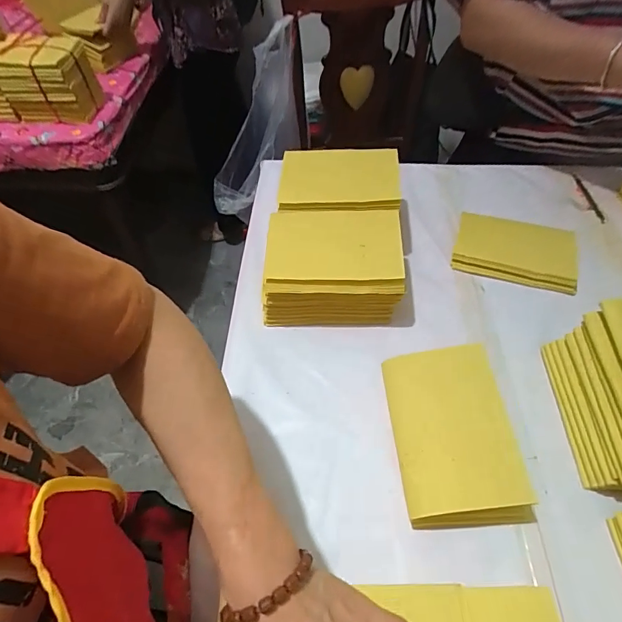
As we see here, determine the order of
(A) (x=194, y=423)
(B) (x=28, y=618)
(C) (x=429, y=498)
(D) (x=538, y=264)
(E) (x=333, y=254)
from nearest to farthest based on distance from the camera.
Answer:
1. (B) (x=28, y=618)
2. (A) (x=194, y=423)
3. (C) (x=429, y=498)
4. (E) (x=333, y=254)
5. (D) (x=538, y=264)

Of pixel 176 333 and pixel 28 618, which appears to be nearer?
pixel 28 618

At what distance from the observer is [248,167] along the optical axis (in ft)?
4.480

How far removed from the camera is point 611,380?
16.31 inches

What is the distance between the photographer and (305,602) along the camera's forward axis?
26.3 centimetres

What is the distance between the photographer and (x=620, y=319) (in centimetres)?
42.0

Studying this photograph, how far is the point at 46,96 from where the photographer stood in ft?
3.220

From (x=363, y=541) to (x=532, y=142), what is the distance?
28.42 inches

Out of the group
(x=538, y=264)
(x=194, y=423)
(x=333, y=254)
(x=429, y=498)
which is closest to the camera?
(x=194, y=423)

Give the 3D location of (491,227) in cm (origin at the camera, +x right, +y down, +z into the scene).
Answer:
(26.6, -12.3, 64.0)

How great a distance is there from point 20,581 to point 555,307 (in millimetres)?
608

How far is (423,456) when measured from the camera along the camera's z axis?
40.4 cm

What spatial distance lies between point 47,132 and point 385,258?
0.936 meters

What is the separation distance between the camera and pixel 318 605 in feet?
0.870

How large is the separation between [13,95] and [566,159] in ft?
3.842

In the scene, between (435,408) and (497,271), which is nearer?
(435,408)

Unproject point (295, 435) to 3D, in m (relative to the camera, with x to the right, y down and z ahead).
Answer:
(-0.016, 0.135, 0.470)

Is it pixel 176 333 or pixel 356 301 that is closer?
pixel 176 333

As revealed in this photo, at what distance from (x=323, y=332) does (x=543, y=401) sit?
0.937 feet

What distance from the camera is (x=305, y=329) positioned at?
0.555 metres

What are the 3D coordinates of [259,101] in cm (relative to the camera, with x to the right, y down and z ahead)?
(-16.0, -64.8, 134.3)

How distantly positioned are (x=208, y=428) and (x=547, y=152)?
783mm

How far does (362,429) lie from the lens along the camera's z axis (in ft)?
1.589
